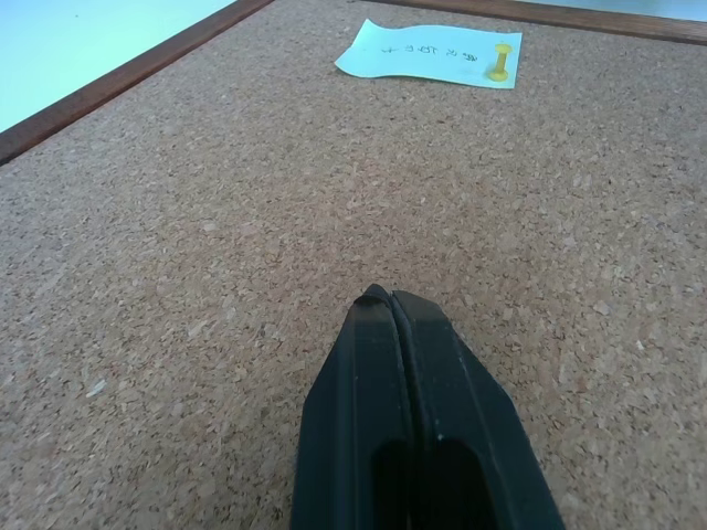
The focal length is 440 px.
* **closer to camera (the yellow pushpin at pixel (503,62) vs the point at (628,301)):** The point at (628,301).
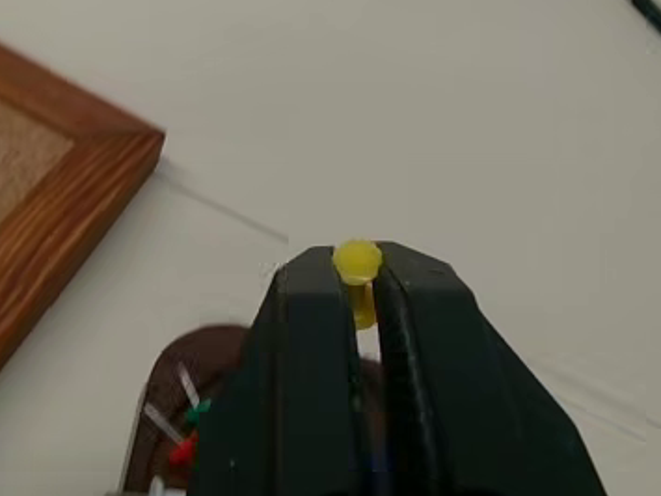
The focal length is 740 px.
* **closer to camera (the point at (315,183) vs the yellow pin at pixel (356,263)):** The yellow pin at pixel (356,263).
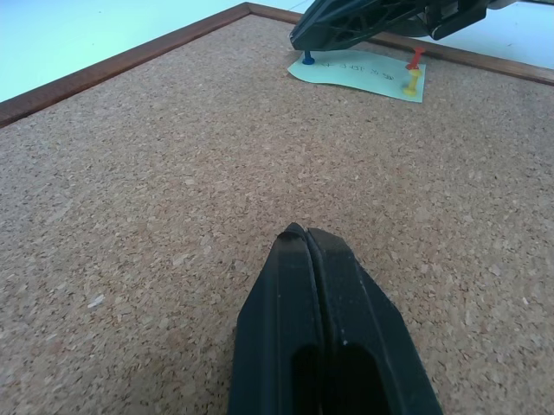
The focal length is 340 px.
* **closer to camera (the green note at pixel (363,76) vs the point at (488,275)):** The point at (488,275).
